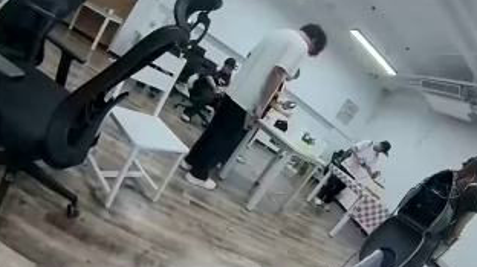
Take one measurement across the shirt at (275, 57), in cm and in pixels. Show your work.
Real size ~ 72.8 cm
Endpoints: (233, 100), (299, 34)
Apparent size = sqrt((299 - 233)**2 + (100 - 34)**2) = 93 px
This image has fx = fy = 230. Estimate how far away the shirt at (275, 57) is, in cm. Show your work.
Depth = focal length * real size / apparent size = 230 * 72.8 / 93 = 180.0 cm
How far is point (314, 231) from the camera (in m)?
2.769
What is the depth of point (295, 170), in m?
5.441
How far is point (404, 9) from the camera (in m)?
2.902
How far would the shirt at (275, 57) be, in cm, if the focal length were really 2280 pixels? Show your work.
Depth = focal length * real size / apparent size = 2280 * 72.8 / 93 = 1784.8 cm
